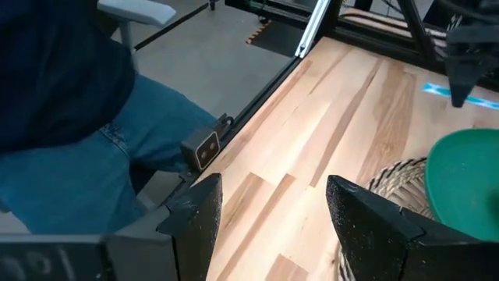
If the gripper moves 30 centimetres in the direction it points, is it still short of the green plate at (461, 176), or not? no
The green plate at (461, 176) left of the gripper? no
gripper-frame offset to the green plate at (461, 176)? right by 27.8 centimetres / down by 11.0 centimetres / forward by 21.3 centimetres
